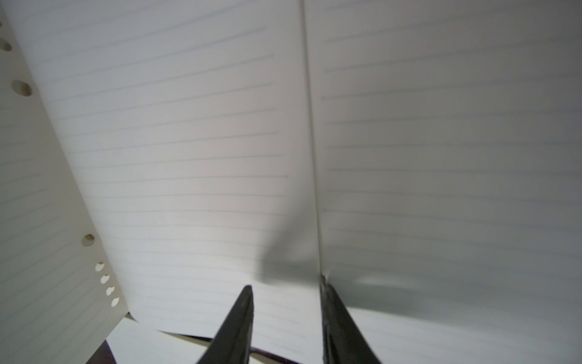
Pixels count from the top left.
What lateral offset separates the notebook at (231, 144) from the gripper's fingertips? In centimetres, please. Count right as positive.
-2.3
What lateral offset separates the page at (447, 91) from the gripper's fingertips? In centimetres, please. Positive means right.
4.5
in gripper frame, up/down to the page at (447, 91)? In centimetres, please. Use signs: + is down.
-8.3
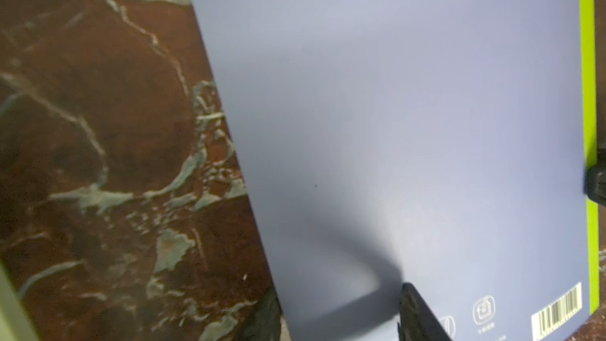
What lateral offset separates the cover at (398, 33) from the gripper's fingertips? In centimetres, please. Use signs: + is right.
1.9
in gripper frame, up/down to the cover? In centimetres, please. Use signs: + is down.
-7.8
